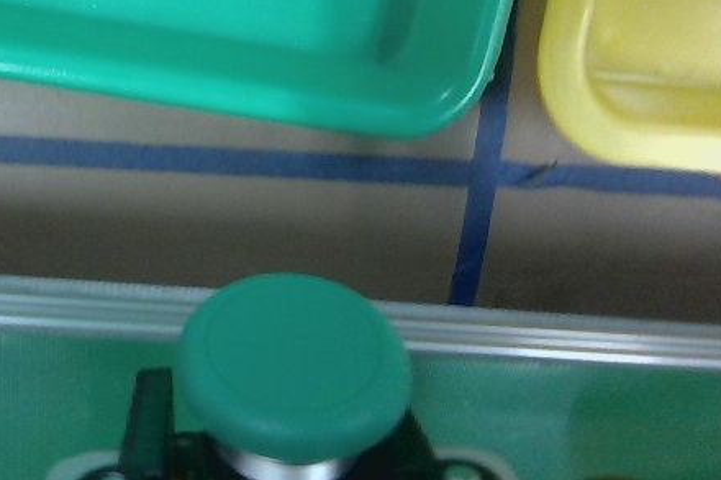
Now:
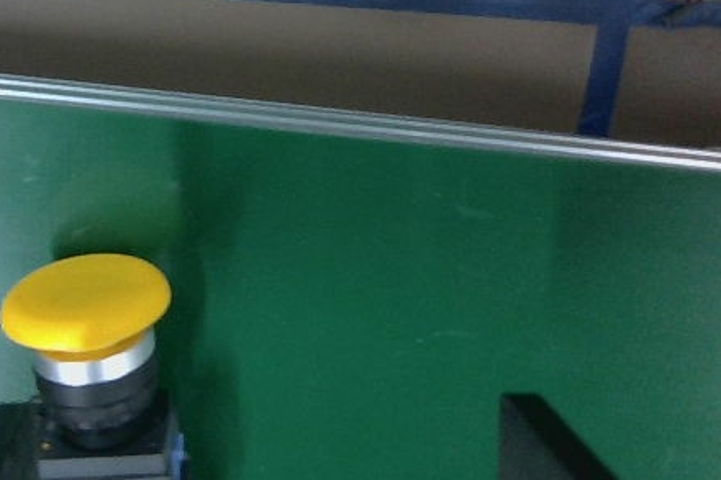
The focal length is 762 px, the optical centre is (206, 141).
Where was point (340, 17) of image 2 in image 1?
[243, 185]
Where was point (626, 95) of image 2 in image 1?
[495, 246]
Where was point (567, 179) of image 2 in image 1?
[436, 366]
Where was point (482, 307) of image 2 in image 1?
hidden
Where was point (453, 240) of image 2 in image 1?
hidden
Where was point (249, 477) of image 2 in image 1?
out of view
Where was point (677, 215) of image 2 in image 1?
[528, 392]
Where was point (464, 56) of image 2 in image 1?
[355, 216]
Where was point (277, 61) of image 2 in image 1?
[188, 224]
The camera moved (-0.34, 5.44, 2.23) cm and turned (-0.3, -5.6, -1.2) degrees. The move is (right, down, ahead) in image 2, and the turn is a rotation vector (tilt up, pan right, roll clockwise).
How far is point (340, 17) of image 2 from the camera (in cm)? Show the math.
Match in image 1: (243, 185)
Lens distortion: small
Without the rotation = (243, 185) rotated by (0.3, 5.6, 1.2) degrees = (317, 183)
Shift in y = 183 - 17 = 166 px
Pixels from centre = 183 - 141 = 42 px
Depth = (focal length * move down - pixels from centre * move ahead) / shift = (762 * 5.44 - 42 * 2.23) / 166 = (4145.28 - 93.66) / 166 = 4051.62 / 166 = 24.4 cm
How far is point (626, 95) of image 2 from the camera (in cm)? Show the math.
Match in image 1: (495, 246)
Lens distortion: small
Without the rotation = (495, 246) rotated by (0.3, 5.6, 1.2) degrees = (581, 253)
Shift in y = 253 - 95 = 158 px
Pixels from centre = 253 - 141 = 112 px
Depth = (focal length * move down - pixels from centre * move ahead) / shift = (762 * 5.44 - 112 * 2.23) / 158 = (4145.28 - 249.76) / 158 = 3895.52 / 158 = 24.7 cm
